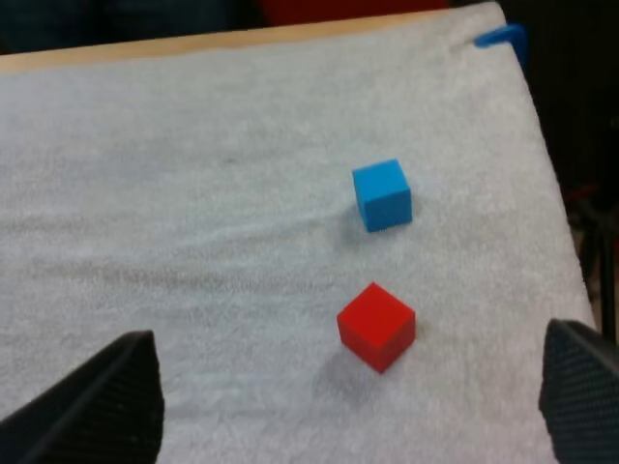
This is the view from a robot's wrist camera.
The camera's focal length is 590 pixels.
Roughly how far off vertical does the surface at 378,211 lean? ~4 deg
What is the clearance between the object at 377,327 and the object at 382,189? ~77mm
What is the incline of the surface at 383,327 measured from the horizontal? ~3 deg
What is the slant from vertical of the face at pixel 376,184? ~87 deg
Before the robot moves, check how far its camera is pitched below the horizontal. ~49 deg
